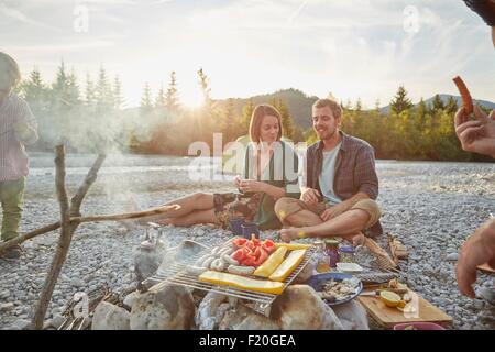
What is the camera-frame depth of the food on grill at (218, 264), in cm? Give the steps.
Edge pixels: (210, 264), (229, 264)
Physical size across the line of sight ≈ 12.2 cm
Apparent size = 229 - 210 = 19 px
Focal length ≈ 360 px
Depth = focal length * physical size / apparent size = 360 * 12.2 / 19 = 231.2 cm
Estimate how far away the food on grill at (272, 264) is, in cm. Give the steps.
Edge pixels: (256, 276), (286, 247)
Physical size across the line of sight ≈ 26.9 cm
Apparent size = sqrt((286 - 256)^2 + (276 - 247)^2) = 42 px
Depth = focal length * physical size / apparent size = 360 * 26.9 / 42 = 230.6 cm
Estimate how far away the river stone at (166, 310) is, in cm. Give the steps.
Edge pixels: (131, 307), (195, 307)
Physical size across the line of sight ≈ 37.4 cm
Apparent size = 195 - 131 = 64 px
Depth = focal length * physical size / apparent size = 360 * 37.4 / 64 = 210.4 cm
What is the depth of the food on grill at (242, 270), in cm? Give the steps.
Edge pixels: (226, 268), (253, 271)
Physical size across the line of sight ≈ 16.9 cm
Apparent size = sqrt((253 - 226)^2 + (271 - 268)^2) = 27 px
Depth = focal length * physical size / apparent size = 360 * 16.9 / 27 = 225.3 cm
